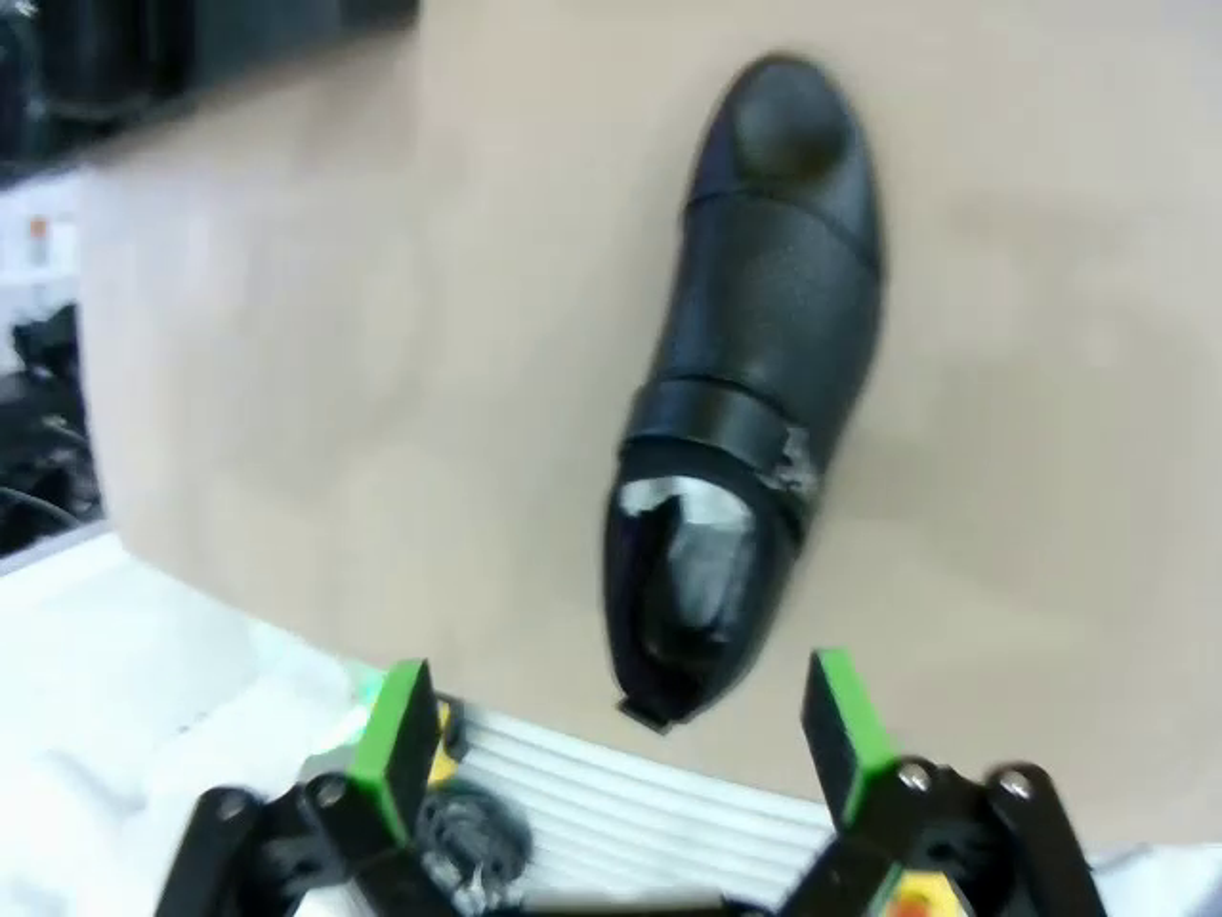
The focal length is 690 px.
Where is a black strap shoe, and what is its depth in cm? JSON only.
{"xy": [766, 352], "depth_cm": 23.7}
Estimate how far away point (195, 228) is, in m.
0.440
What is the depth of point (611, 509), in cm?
24.6
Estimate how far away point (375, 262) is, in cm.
37.6
